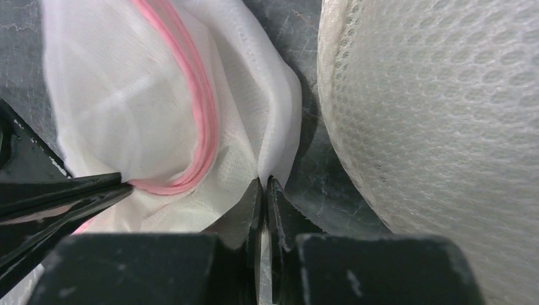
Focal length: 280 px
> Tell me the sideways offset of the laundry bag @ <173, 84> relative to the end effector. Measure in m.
0.043 to the left
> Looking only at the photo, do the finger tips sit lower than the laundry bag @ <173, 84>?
yes
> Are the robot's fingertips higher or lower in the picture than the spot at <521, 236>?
higher
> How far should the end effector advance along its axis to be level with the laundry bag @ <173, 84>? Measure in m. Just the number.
0.025
